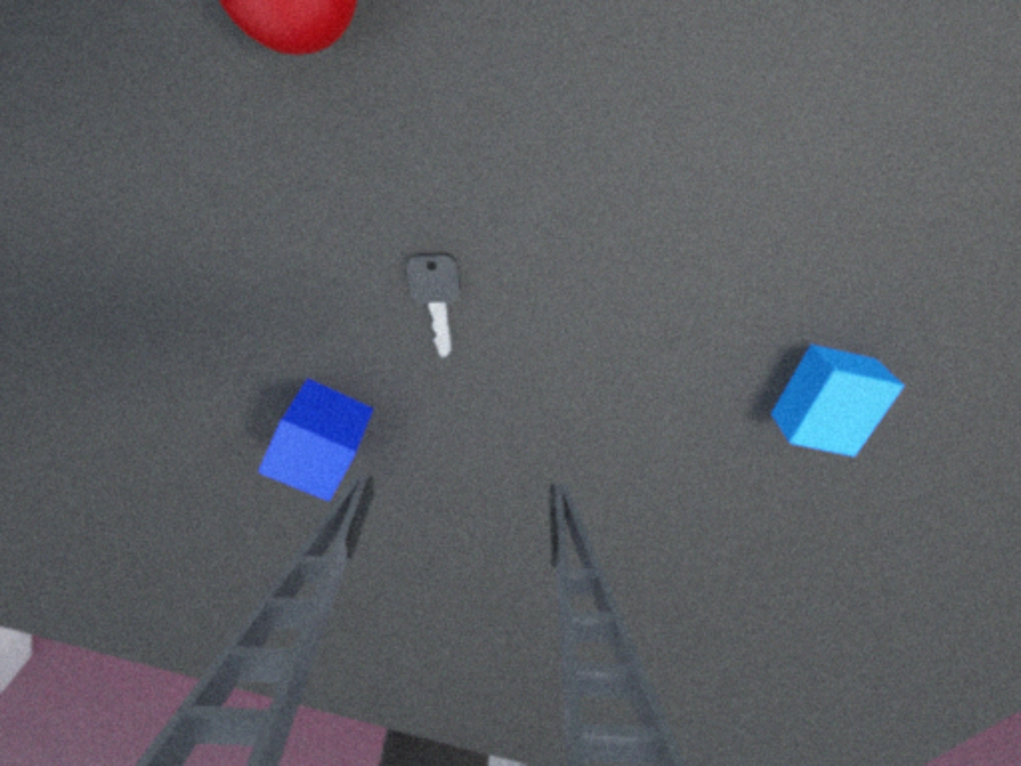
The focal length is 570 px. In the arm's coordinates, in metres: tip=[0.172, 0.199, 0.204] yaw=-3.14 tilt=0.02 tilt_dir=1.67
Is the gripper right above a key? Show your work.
Key: at (435, 290)
Spot straight below the gripper: (491, 278)
Offset right in the image ≈ -0.022 m
Offset up in the image ≈ -0.004 m
Image right, in the arm's axes = (cos(yaw), sin(yaw)) = (cos(-3.14), sin(-3.14)) = (-1.000, -0.002)
Image up, in the arm's axes = (-sin(yaw), cos(yaw)) = (0.002, -1.000)
Move = offset right · image right + offset up · image up = -0.022 · (-1.000, -0.002) + (-0.004) · (0.002, -1.000) = (0.022, 0.004) m
New position = tip + move = (0.172, 0.199) + (0.022, 0.004) = (0.194, 0.203) m
Length of the move = √(0.022² + 0.004²) = 0.022 m
Lined up (within 0.02 m)? 0.022 ≥ 0.02, so no
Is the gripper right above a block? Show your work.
Block: at (834, 399)
Spot straight below the gripper: (491, 278)
Offset right in the image ≈ 0.139 m
Offset up in the image ≈ -0.036 m
Image right, in the arm's axes = (cos(yaw), sin(yaw)) = (cos(-3.14), sin(-3.14)) = (-1.000, -0.002)
Image up, in the arm's axes = (-sin(yaw), cos(yaw)) = (0.002, -1.000)
Move = offset right · image right + offset up · image up = 0.139 · (-1.000, -0.002) + (-0.036) · (0.002, -1.000) = (-0.139, 0.036) m
New position = tip + move = (0.172, 0.199) + (-0.139, 0.036) = (0.033, 0.235) m
Length of the move = √((-0.139)² + 0.036²) = 0.144 m
Lined up (within 0.02 m)? 0.144 ≥ 0.02, so no
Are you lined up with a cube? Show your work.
Cube: at (316, 439)
Spot straight below the gripper: (491, 278)
Offset right in the image ≈ -0.069 m
Offset up in the image ≈ -0.060 m
Image right, in the arm's axes = (cos(yaw), sin(yaw)) = (cos(-3.14), sin(-3.14)) = (-1.000, -0.002)
Image up, in the arm's axes = (-sin(yaw), cos(yaw)) = (0.002, -1.000)
Move = offset right · image right + offset up · image up = -0.069 · (-1.000, -0.002) + (-0.060) · (0.002, -1.000) = (0.069, 0.060) m
New position = tip + move = (0.172, 0.199) + (0.069, 0.060) = (0.241, 0.259) m
Length of the move = √(0.069² + 0.060²) = 0.091 m
Lined up (within 0.02 m)? 0.091 ≥ 0.02, so no
